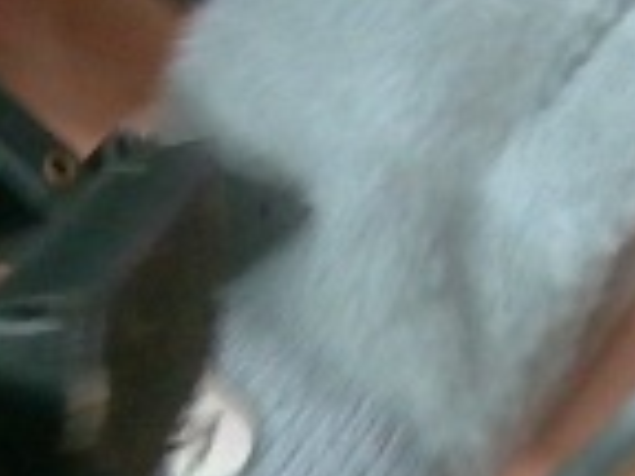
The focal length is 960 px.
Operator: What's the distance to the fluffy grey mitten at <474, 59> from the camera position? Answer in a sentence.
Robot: The fluffy grey mitten at <474, 59> has a depth from the camera of 7.1 inches.
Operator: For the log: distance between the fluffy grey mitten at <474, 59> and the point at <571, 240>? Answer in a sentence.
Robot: In the real scene, the fluffy grey mitten at <474, 59> and the point at <571, 240> are separated by 1.5 inches, point to point.
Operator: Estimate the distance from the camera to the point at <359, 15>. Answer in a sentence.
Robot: The camera sees the point at <359, 15> at a depth of 7.4 inches.
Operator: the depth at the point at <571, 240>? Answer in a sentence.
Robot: Seen from the camera, the point at <571, 240> lies at a depth of 6.8 inches.
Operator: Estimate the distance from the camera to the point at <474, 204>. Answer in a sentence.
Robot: From where the picture was taken, the point at <474, 204> is about 7.0 inches away.
